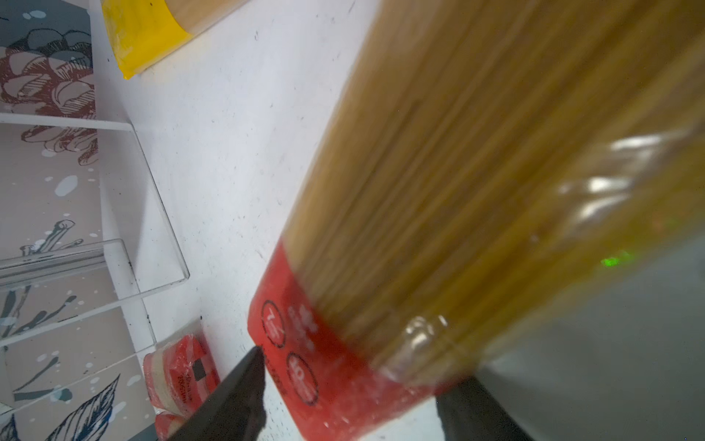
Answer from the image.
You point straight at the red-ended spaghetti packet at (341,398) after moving 0.3 cm to the left and 1.1 cm down.
